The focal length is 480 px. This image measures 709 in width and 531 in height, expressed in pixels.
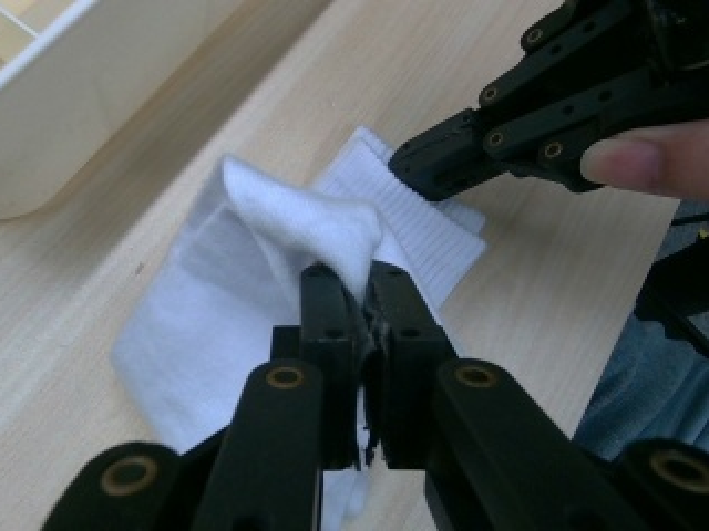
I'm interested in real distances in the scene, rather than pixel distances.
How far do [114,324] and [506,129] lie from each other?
15.4 cm

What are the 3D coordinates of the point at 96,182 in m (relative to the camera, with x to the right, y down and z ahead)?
(-0.101, -0.033, 0.179)

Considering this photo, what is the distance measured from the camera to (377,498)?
18.8 centimetres

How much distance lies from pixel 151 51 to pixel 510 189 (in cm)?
16.7

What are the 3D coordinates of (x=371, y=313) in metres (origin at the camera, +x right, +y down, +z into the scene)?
(0.003, 0.009, 0.094)

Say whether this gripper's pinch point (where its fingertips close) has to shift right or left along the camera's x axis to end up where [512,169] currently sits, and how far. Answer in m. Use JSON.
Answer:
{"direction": "right", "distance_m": 0.054}

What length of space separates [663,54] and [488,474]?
121 mm

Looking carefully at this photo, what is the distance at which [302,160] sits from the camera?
0.680ft

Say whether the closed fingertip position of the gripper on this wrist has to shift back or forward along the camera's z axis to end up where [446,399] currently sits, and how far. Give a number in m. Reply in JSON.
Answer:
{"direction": "back", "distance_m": 0.046}

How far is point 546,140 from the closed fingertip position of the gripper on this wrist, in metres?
0.08

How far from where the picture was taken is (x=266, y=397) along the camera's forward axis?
0.07 m

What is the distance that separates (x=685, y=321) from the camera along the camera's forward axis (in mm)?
421

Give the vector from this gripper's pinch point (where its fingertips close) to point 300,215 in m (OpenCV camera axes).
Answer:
(-0.013, -0.019, 0.001)

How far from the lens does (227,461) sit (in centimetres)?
5.4

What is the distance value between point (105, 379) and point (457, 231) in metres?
0.15

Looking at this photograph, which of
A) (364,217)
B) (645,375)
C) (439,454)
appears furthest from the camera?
(645,375)

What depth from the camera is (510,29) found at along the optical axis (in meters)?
0.26

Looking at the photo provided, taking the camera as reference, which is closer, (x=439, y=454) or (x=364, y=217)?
(x=439, y=454)

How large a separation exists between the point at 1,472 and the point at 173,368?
67mm

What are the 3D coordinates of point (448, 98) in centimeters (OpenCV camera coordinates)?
(4.5, -8.1, 23.6)

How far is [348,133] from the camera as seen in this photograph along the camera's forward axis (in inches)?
8.53

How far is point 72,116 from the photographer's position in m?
0.14

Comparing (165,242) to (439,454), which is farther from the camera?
(165,242)

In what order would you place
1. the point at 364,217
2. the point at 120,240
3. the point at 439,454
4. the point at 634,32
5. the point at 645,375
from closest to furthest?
the point at 439,454, the point at 364,217, the point at 634,32, the point at 120,240, the point at 645,375

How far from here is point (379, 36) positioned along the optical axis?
9.14 inches

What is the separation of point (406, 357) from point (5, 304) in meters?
0.16

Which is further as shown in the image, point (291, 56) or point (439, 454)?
point (291, 56)
